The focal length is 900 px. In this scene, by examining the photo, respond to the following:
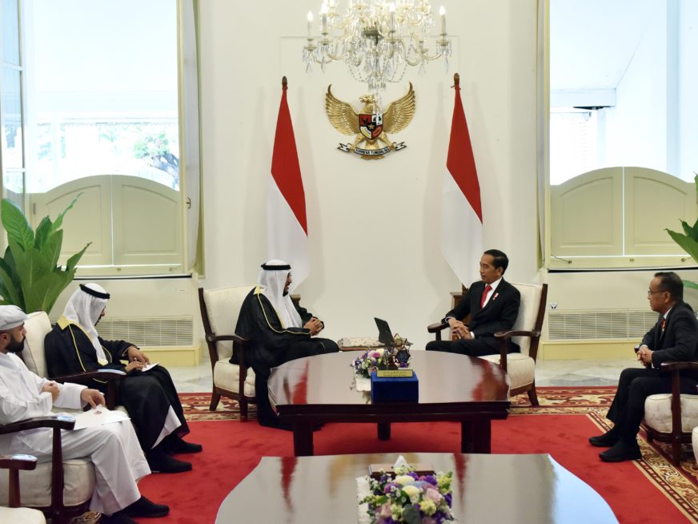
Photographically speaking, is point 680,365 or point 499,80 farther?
point 499,80

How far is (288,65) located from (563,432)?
398 centimetres

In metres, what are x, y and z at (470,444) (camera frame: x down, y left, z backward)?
(0.95, -0.63, -4.69)

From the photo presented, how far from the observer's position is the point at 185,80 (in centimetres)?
752

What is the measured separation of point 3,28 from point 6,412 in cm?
440

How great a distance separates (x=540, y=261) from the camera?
25.5 ft

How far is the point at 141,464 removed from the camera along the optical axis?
13.9ft

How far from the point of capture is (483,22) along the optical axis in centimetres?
771

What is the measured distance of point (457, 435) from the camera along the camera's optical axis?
5.56 metres

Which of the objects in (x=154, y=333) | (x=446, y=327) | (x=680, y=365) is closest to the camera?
(x=680, y=365)

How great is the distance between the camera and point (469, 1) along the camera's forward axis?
771 cm

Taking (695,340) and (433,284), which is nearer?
(695,340)

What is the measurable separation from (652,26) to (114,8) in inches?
198

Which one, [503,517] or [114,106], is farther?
[114,106]

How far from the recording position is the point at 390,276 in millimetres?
7919

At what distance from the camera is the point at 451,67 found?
7.77 metres

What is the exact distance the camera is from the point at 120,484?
398 centimetres

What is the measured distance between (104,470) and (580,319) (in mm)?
4918

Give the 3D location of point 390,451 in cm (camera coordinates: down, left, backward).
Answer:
(110, -24, -523)

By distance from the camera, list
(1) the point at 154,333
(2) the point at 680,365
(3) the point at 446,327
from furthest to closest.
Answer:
(1) the point at 154,333 → (3) the point at 446,327 → (2) the point at 680,365

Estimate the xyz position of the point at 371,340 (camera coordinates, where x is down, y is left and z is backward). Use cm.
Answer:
(58, -17, -660)

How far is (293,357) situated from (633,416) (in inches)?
88.9

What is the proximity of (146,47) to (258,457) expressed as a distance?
4817mm
